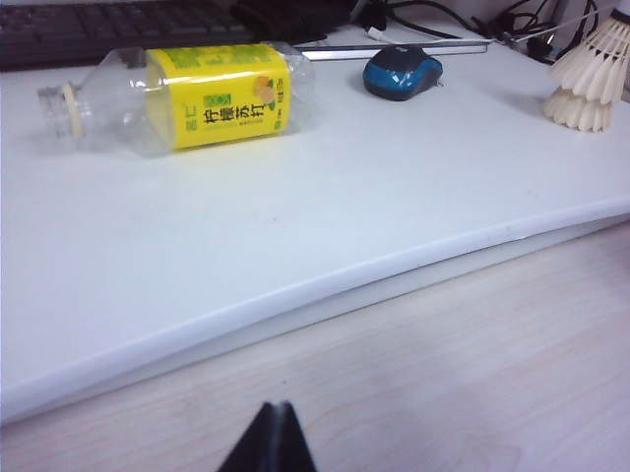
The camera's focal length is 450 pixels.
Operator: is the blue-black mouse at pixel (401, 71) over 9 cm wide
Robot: No.
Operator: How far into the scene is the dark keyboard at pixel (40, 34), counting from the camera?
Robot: Somewhere near 37.9 cm.
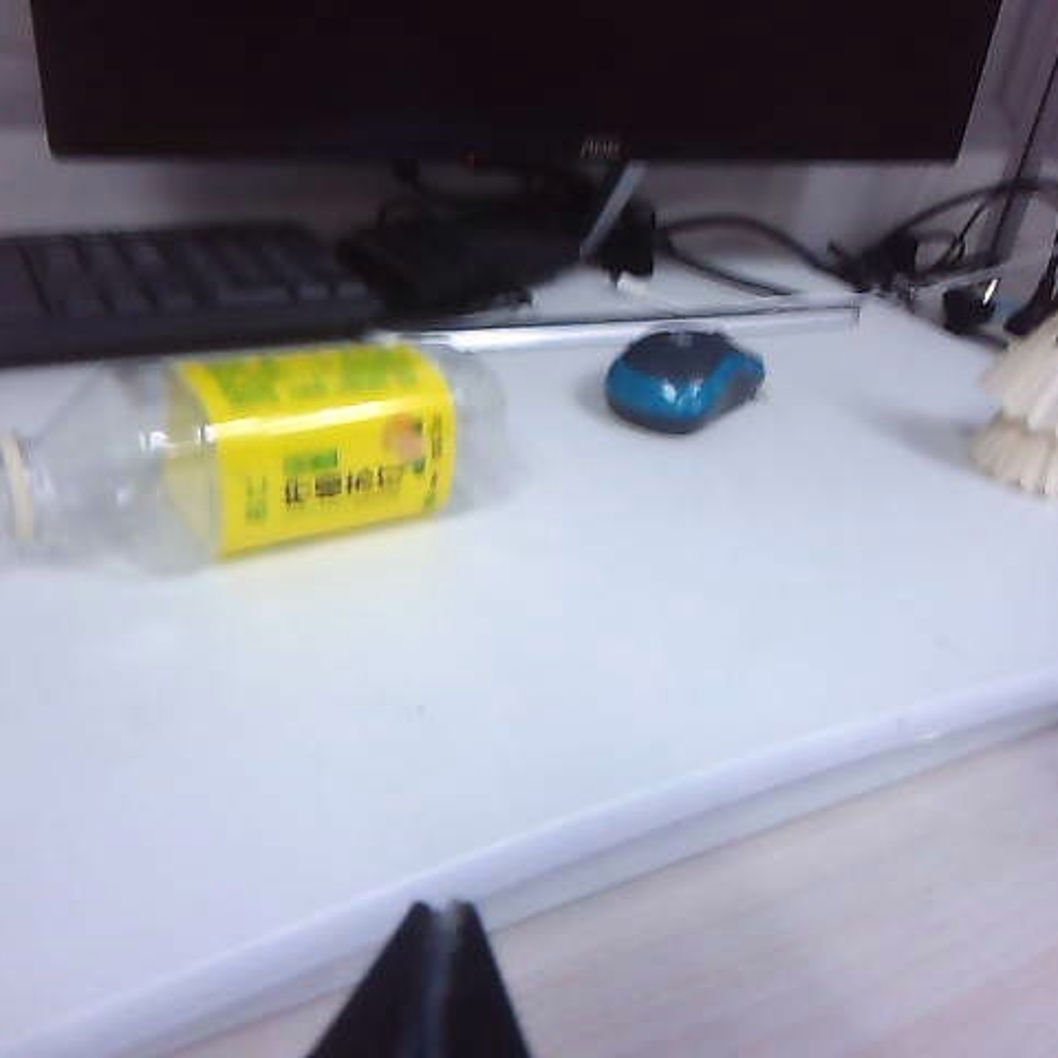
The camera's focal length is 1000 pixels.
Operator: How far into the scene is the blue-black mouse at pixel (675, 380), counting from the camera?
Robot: Somewhere near 45.0 cm.
